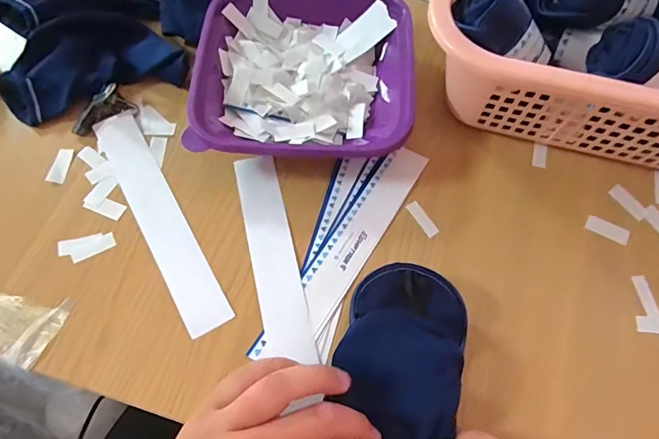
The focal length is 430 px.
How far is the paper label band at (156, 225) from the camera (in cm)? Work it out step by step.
Edge pixels: (108, 118), (214, 328)
Physical size ≈ 19.4 cm
Size in the image = √((214 − 108)² + (328 − 118)²) = 235 px
Distance = focal length × physical size / size in the image = 430 × 19.4 / 235 = 35.5 cm
